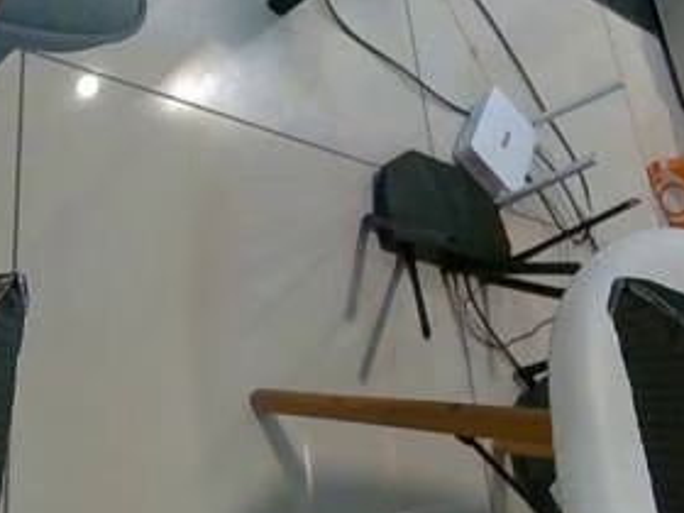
Let me know the depth of pixel <174, 467>.
85.6 cm or so.
How far would I have to move to get from pixel <394, 84> to pixel <240, 306> in a straight line?
approx 45.2 cm
So how far away from us is pixel <394, 84> in this picture?
Approximately 128.4 cm.
What distance is pixel <59, 91> from the camera at?
It's about 90.4 cm away.
Is the separation between pixel <450, 406> and the camera under 35 cm? Yes or no?
No.
From the viewpoint of this shot, is pixel <186, 167> under 50 cm away? Yes or no?
No.
What is the distance between the camera and pixel <240, 306>?
Maybe 96.7 cm.
